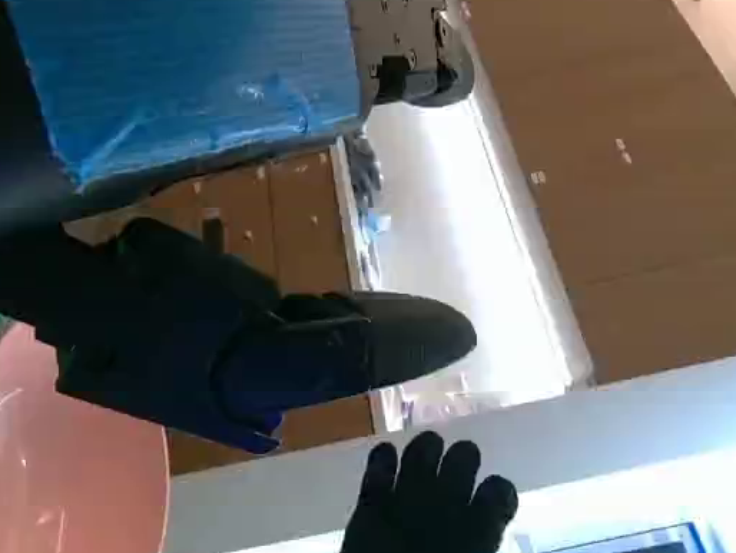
<question>Determine whether point <477, 237> or point <712, 423> is closer to the camera.</question>
<answer>Point <712, 423></answer>
<question>So how far away from us is point <423, 284> in this picture?</question>
<answer>2.30 m</answer>
<question>Work out how far point <471, 280> is from point <423, 284>.</question>
<answer>0.20 m</answer>
